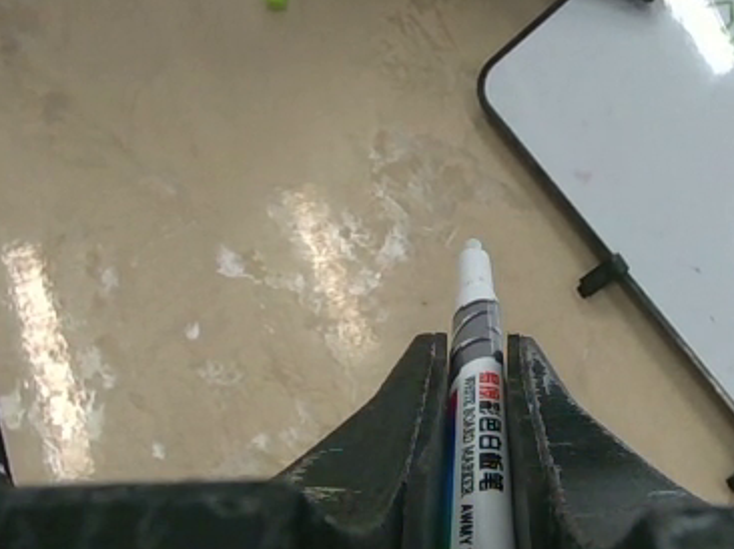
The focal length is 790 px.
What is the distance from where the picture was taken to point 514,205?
527mm

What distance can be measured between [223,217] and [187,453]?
147 millimetres

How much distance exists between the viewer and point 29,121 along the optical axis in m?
0.534

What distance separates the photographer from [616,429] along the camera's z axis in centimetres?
46.6

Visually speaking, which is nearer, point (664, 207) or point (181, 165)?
point (664, 207)

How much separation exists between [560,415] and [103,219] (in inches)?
17.72

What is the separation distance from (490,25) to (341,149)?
0.530ft

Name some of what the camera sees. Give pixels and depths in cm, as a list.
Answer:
- marker (476,427): 11.7 cm

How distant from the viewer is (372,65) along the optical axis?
22.37 inches

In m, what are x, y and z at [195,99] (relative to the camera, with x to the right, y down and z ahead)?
(-0.113, -0.118, 0.548)

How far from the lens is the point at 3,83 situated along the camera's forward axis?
0.544 meters

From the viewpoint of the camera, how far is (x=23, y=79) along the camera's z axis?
0.546 meters

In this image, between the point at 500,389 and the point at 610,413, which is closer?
the point at 500,389

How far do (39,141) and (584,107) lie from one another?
13.54 inches

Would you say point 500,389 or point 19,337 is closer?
point 500,389

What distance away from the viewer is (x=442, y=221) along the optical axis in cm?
51.9

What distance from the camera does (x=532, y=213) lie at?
52.5 cm

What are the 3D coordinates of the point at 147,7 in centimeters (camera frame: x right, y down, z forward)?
(-15.2, -18.8, 57.7)
